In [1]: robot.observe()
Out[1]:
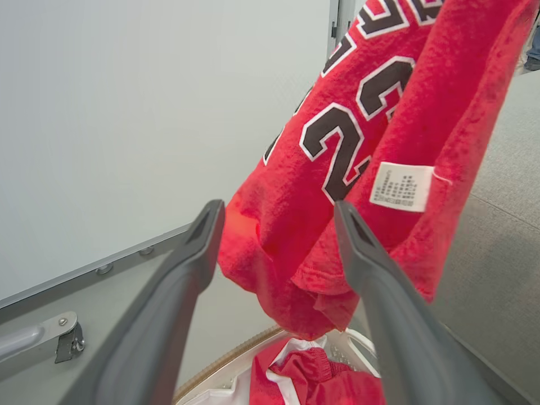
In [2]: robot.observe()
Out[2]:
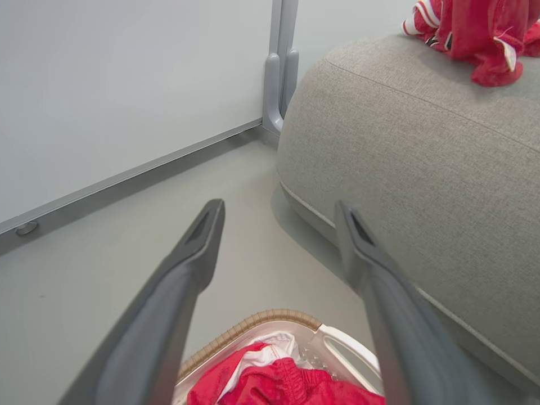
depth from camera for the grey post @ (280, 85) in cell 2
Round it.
About 69 cm
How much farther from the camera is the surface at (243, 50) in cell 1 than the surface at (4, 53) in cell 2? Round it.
25 cm
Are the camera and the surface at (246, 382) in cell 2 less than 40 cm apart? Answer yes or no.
Yes
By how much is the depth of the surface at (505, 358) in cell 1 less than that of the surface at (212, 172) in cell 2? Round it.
30 cm
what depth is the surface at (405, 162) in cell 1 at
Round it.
About 14 cm
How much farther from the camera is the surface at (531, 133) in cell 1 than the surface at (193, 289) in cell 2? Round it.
34 cm
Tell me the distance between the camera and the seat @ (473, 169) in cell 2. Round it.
About 26 cm
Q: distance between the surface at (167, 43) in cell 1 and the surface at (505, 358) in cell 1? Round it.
About 72 cm
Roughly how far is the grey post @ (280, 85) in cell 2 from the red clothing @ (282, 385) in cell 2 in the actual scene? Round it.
About 64 cm
